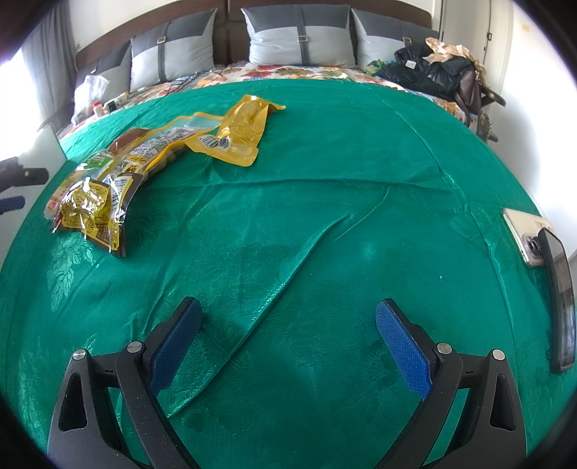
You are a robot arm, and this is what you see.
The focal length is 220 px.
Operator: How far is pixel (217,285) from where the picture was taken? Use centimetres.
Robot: 12.0 centimetres
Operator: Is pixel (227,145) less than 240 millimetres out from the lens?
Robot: yes
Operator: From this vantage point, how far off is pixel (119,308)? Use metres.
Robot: 0.108 metres
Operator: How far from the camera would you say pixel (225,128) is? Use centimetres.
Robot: 19.2 centimetres
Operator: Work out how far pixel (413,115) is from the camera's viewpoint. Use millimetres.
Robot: 282 millimetres
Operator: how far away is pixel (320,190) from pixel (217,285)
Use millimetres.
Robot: 100 millimetres
